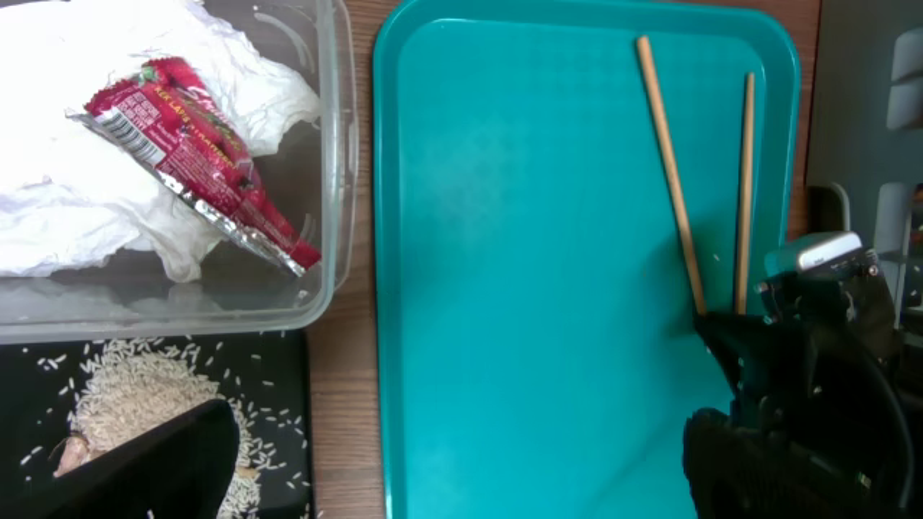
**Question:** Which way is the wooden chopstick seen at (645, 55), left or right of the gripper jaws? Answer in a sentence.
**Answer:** The wooden chopstick seen at (645, 55) is positioned to the gripper's right.

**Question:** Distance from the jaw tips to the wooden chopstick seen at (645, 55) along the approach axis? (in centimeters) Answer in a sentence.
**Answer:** Counting only the direction the gripper points, the wooden chopstick seen at (645, 55) is ahead of the jaw tips by 28.2 cm.

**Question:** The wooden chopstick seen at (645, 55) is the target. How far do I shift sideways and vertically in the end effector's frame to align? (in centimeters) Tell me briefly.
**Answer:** Go 12.6 cm right and 5.8 cm up.

